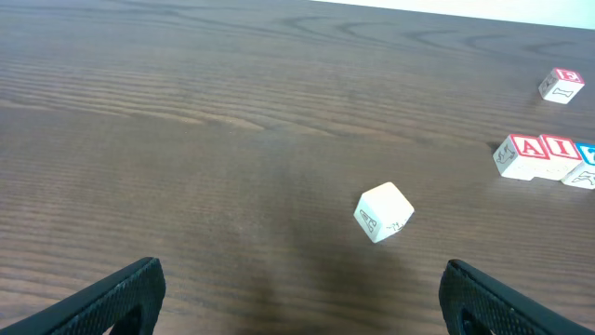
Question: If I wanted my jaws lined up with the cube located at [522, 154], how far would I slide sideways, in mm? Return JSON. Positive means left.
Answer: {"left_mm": -203}

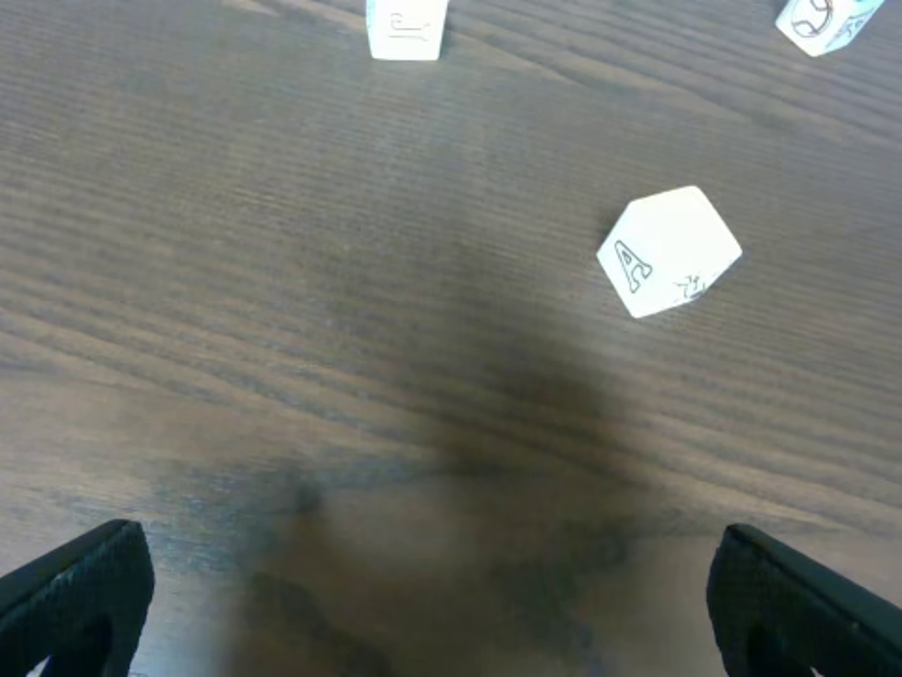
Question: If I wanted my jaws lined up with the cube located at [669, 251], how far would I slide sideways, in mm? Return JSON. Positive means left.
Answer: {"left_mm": -79}

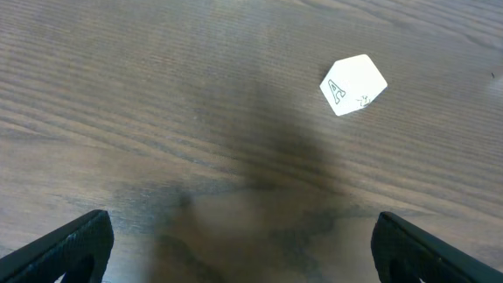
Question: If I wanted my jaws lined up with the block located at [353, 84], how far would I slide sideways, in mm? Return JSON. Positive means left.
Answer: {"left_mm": -79}

